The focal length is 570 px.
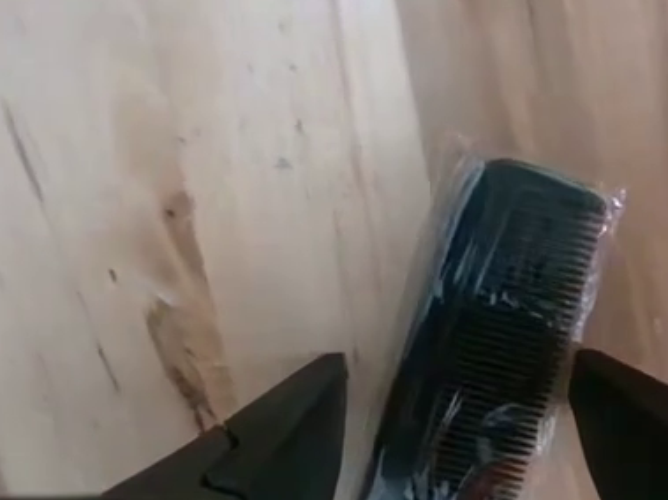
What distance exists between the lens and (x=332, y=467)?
9.3cm

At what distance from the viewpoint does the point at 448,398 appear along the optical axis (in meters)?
0.089

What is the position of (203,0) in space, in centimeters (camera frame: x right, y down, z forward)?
(-2.0, -3.8, 9.2)

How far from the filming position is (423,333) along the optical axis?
3.52 inches

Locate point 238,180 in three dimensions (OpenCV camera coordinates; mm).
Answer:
(-15, -11, 94)

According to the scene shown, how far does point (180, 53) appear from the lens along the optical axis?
0.307 ft

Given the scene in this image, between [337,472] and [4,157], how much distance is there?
2.92 inches

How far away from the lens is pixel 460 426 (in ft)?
0.293

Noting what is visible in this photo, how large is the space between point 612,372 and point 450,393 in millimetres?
26

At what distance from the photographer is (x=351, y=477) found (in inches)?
3.86

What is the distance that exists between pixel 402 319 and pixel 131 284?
1.77 inches

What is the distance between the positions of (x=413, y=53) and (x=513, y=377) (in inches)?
2.10

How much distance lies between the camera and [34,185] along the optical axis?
0.099 metres

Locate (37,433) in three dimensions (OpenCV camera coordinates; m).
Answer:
(-0.050, 0.032, 0.104)

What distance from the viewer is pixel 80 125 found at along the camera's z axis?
0.097m

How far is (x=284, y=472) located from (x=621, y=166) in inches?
2.66

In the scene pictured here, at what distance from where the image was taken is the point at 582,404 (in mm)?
91
